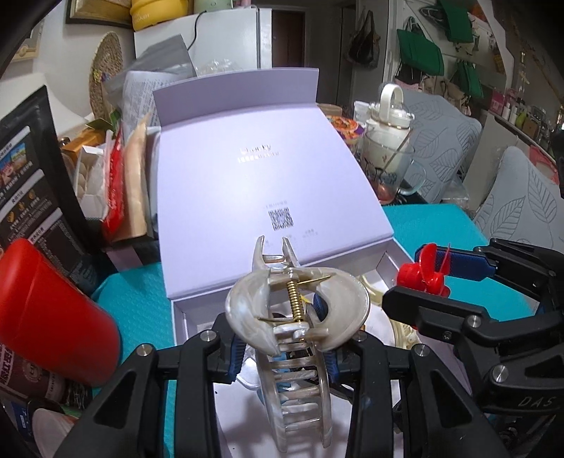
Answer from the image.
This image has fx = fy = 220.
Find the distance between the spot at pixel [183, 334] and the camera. About 153 millimeters.
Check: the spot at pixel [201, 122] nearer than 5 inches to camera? No.
